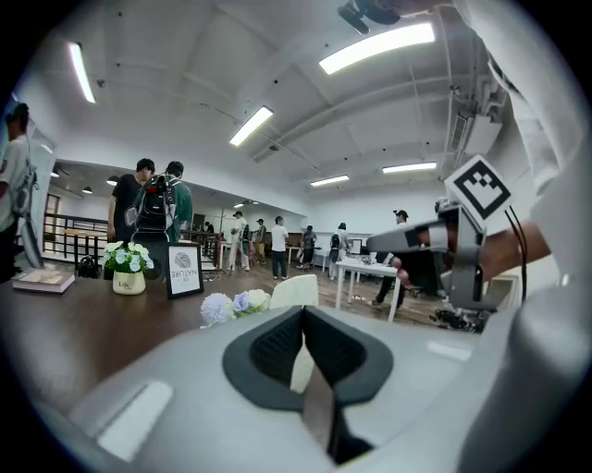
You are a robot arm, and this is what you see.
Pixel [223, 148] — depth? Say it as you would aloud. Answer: Ten feet
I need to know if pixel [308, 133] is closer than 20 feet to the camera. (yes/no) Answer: Yes
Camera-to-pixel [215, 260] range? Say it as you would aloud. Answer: Eleven feet
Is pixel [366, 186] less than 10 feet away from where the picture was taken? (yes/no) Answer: No
